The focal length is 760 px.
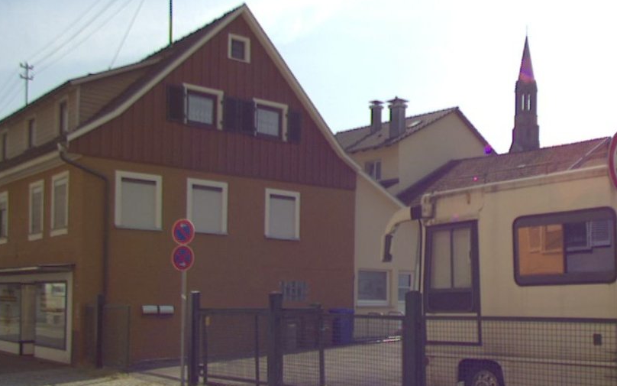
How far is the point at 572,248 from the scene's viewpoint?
839 cm

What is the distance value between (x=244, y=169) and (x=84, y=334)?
6172 mm

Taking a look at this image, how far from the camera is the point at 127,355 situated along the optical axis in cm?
1960

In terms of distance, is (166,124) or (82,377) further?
(166,124)

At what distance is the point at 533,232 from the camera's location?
880 centimetres

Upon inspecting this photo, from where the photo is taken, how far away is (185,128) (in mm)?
21233

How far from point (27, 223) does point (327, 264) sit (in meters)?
8.49

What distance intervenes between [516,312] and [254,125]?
47.9ft

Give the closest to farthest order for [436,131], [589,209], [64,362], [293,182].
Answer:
1. [589,209]
2. [64,362]
3. [293,182]
4. [436,131]

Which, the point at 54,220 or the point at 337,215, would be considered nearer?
the point at 54,220

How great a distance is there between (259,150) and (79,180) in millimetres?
5197

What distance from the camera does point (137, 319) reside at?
19924 millimetres

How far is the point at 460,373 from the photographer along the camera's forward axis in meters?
9.80

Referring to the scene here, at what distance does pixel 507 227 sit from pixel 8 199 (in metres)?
18.9

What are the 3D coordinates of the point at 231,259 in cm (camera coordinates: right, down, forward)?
(-209, 181, 2160)

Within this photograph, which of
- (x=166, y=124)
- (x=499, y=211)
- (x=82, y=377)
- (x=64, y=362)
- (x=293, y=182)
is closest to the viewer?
(x=499, y=211)

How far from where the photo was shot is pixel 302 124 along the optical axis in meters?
23.5

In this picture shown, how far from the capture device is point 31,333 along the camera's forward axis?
75.4 ft

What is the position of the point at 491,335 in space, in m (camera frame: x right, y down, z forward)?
(2.28, 1.71, 9.19)

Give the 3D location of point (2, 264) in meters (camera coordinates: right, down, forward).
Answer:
(-9.16, 2.20, 24.48)

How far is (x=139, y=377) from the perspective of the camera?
1584 cm

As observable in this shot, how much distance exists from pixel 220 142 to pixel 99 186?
3607 millimetres

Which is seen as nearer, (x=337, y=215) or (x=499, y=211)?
(x=499, y=211)
